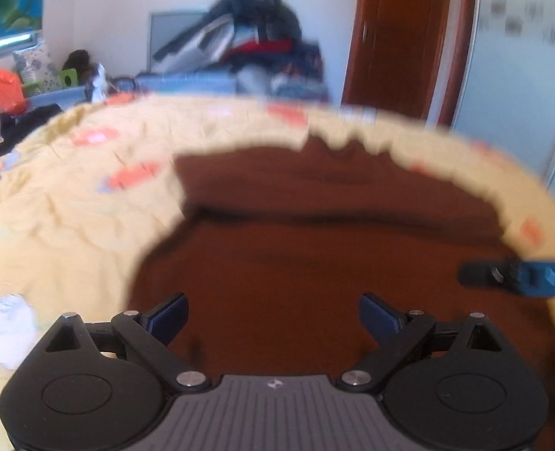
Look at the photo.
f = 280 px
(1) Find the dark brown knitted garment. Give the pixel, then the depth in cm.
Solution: (316, 249), 23.3 cm
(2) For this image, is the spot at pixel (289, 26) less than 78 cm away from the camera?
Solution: No.
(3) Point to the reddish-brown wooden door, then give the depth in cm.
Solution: (403, 42), 191.6 cm
